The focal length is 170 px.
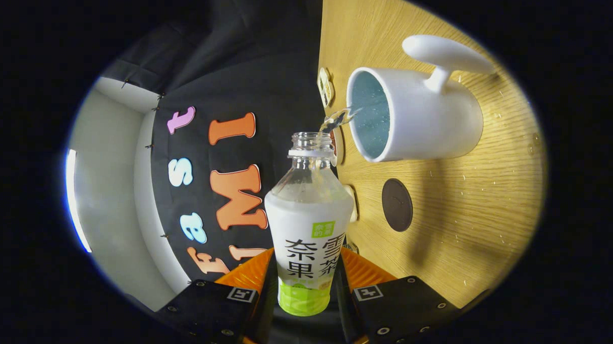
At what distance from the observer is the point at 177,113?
869 millimetres

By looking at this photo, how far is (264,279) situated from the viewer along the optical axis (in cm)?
8.5

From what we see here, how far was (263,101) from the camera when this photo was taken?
815 mm

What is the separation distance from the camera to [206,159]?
813mm

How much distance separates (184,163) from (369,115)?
1.069m

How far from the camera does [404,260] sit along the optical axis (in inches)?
9.16

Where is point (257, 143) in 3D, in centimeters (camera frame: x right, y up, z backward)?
(-24.9, 16.8, -79.9)

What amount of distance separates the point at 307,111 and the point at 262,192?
0.522 metres

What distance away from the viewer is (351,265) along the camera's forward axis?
0.336ft

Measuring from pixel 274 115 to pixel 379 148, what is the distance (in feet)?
2.580

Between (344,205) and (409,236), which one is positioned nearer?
(344,205)

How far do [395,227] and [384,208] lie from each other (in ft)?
0.188

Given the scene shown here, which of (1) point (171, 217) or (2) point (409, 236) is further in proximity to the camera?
(1) point (171, 217)

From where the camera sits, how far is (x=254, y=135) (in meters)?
0.803

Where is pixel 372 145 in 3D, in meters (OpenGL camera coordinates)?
(0.056, 0.027, -0.132)

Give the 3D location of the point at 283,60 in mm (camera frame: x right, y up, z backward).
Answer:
(-144, 827, -824)

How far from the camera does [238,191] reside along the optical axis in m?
0.790

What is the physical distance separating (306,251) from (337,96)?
0.541 meters

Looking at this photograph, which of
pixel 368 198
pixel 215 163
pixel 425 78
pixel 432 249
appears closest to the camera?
pixel 425 78

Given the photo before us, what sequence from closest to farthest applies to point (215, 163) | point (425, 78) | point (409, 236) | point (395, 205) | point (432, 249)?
1. point (425, 78)
2. point (432, 249)
3. point (409, 236)
4. point (395, 205)
5. point (215, 163)

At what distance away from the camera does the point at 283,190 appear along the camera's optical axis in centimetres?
9.9

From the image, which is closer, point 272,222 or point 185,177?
point 272,222

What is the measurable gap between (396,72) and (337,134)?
0.456 meters
